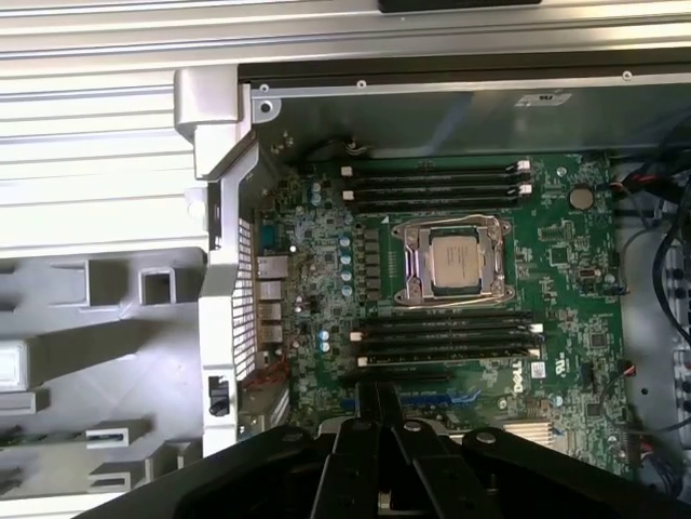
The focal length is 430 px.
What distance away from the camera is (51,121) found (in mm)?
394

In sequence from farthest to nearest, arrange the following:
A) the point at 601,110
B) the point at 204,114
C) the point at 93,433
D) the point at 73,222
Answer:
the point at 73,222 → the point at 93,433 → the point at 601,110 → the point at 204,114

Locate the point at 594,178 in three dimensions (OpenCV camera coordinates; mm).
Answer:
(215, -73, 362)

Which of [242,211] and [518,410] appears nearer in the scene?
[242,211]

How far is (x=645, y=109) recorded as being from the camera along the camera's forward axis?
267 millimetres

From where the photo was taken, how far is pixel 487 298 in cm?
35.7

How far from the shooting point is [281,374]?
34.1cm

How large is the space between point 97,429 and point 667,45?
23.22 inches

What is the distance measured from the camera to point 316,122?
0.27 m

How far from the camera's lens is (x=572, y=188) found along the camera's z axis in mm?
362

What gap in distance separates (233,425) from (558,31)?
0.41 metres

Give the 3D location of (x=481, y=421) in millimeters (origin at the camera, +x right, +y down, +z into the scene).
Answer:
(113, 130, 351)

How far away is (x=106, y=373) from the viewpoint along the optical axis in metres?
0.37

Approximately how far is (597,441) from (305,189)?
1.068 ft

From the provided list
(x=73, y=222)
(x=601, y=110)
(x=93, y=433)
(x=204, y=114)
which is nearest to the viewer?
(x=204, y=114)

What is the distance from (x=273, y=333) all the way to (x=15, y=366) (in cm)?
16.7

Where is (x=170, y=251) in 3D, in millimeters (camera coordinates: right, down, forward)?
(-156, -12, 379)

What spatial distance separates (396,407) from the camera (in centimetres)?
12.4

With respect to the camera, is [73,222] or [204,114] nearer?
[204,114]

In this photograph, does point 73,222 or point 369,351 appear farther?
point 73,222

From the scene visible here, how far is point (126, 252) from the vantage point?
37.7 cm

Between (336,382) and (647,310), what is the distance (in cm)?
27.0

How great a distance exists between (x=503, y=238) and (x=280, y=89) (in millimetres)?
231
